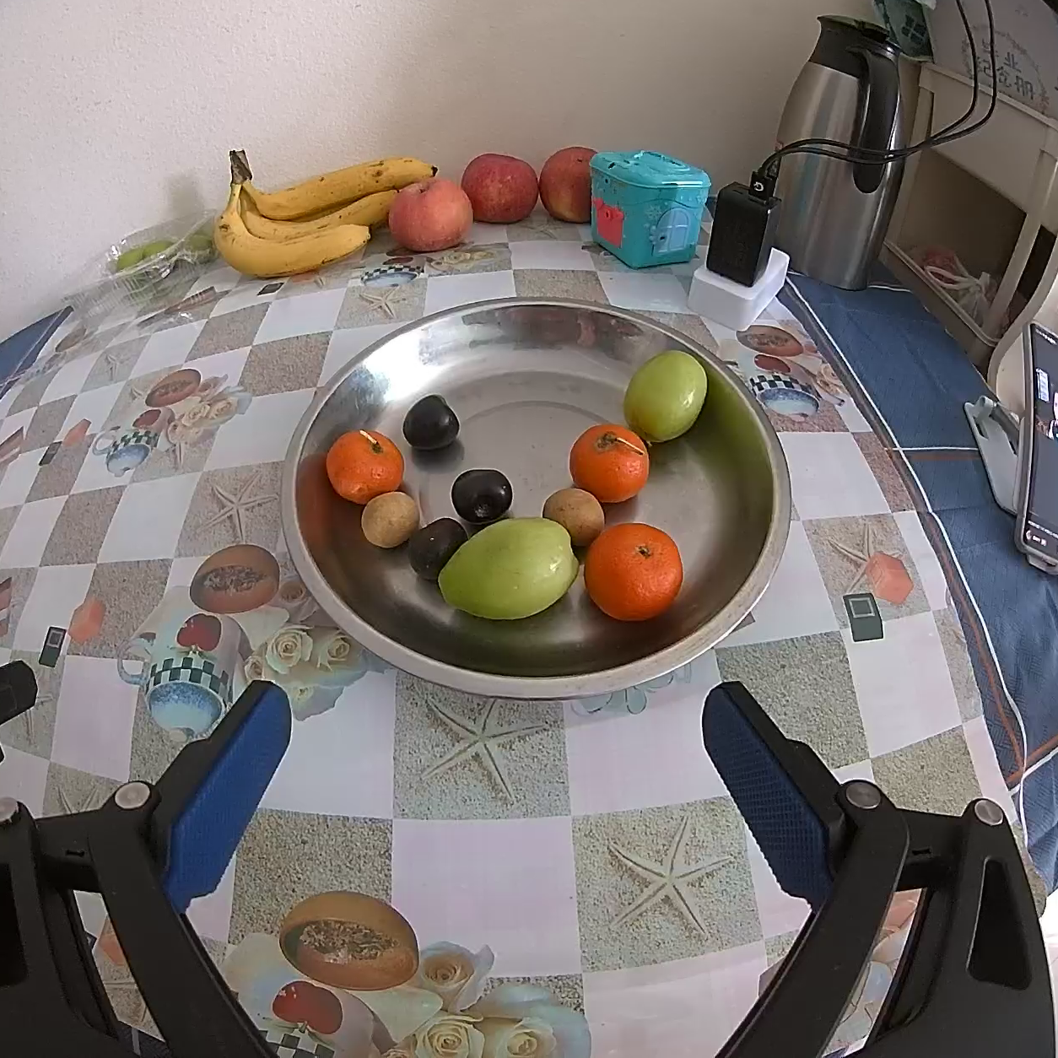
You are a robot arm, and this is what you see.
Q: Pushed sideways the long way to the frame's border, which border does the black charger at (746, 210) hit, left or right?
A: Left.
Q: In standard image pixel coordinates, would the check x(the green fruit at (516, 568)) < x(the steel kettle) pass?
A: Yes.
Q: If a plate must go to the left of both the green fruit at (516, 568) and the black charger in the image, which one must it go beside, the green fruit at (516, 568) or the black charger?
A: The green fruit.
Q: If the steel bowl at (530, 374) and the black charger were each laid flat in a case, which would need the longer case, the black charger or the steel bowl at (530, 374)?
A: The steel bowl.
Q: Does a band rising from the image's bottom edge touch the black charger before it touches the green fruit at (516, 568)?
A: No.
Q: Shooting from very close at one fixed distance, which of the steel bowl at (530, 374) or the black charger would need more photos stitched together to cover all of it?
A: The steel bowl.
